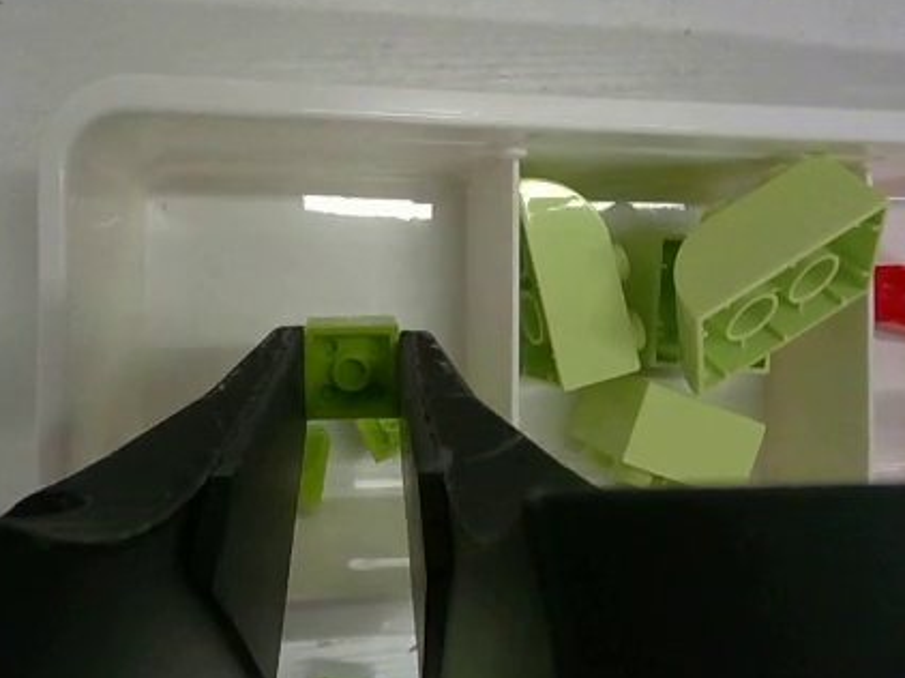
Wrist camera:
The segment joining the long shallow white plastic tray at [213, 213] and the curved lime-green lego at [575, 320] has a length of 88mm.
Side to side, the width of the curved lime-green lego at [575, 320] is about 22mm.
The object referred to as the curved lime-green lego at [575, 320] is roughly 42mm long.
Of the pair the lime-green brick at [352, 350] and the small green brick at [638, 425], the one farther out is the small green brick.
